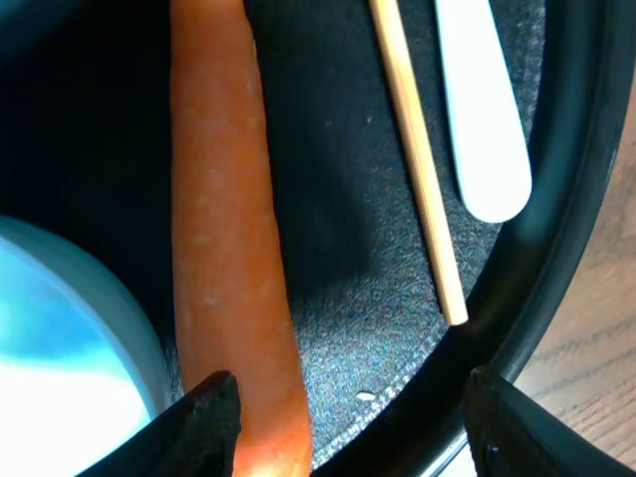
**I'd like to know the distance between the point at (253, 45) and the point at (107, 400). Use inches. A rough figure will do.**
4 inches

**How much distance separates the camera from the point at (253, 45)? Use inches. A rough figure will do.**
4 inches

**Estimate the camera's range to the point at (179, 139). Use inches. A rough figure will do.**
4 inches

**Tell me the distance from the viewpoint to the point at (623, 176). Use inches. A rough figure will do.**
5 inches

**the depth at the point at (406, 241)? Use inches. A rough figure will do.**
5 inches

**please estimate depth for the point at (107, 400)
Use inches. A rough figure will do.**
5 inches

